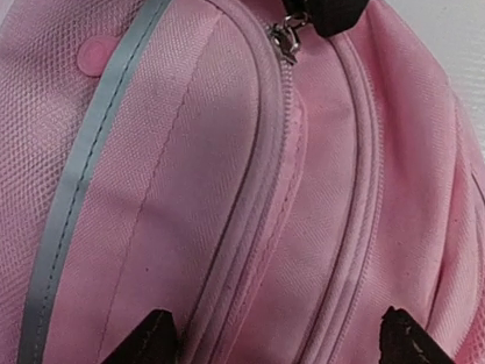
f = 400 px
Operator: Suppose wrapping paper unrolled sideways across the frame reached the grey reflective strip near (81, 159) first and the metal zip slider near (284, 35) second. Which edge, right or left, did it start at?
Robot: left
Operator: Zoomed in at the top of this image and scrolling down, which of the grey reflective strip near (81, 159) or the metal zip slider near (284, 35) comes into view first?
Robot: the metal zip slider
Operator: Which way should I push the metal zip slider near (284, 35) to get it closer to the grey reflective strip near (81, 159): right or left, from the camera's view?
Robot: left
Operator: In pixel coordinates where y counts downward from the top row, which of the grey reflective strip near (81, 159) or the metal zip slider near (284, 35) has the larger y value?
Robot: the grey reflective strip
